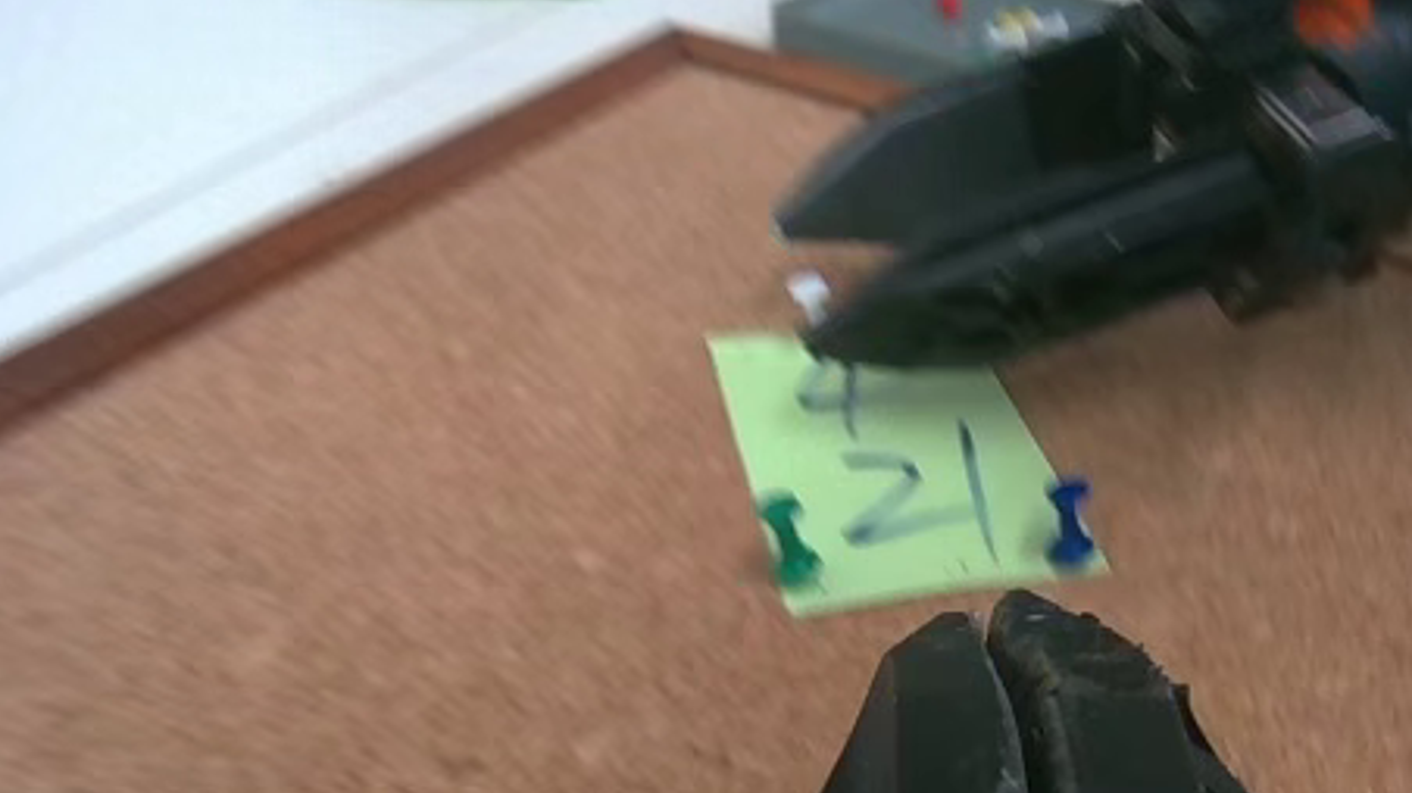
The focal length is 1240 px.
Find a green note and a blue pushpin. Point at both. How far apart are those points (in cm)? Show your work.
Green note: at (916, 472), depth ≈ 20.8 cm
Blue pushpin: at (1069, 551), depth ≈ 19.1 cm
Gap in the image plane ≈ 2.7 cm
Depth gap = 20.8 − 19.1 = 1.7 cm
Total distance = √(gap in the image plane² + depth gap²) = √(2.7² + 1.7²) = 3.2 cm
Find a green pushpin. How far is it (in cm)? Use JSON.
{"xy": [801, 560], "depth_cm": 18.3}
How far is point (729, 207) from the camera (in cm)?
27.4
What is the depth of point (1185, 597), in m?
0.19
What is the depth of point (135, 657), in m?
0.16
